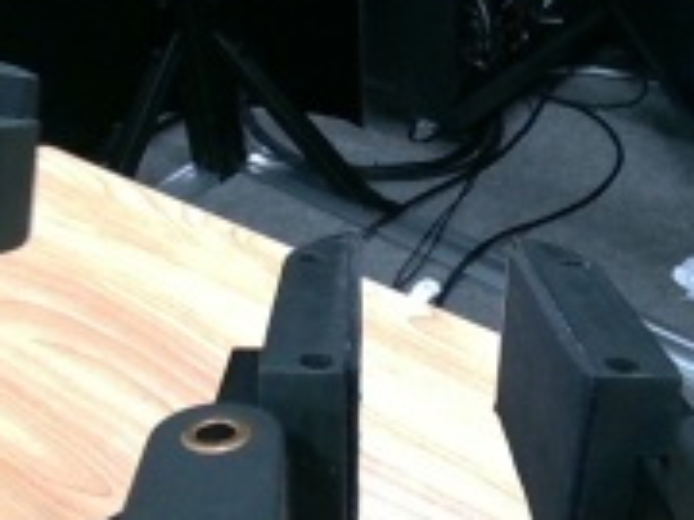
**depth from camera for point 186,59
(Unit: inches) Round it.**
About 59 in.

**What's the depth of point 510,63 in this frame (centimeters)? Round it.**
About 173 cm.

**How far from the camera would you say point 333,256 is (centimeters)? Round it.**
About 11 cm.

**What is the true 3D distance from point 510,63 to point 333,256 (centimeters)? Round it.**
About 171 cm.

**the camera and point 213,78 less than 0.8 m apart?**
No.

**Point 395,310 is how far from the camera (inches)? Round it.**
About 17 in.

